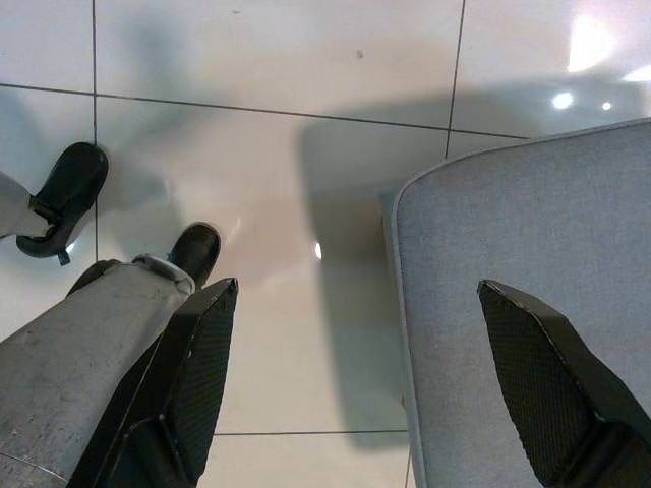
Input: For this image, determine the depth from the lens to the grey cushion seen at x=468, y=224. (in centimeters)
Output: 35.7 centimeters
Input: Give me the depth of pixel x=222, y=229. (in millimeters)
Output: 644 millimeters
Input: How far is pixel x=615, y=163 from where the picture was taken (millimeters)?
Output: 378 millimeters
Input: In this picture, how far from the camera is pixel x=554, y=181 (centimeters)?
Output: 36.5 centimeters
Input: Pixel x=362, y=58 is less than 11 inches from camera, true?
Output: No
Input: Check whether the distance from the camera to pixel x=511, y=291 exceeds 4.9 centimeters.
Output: Yes
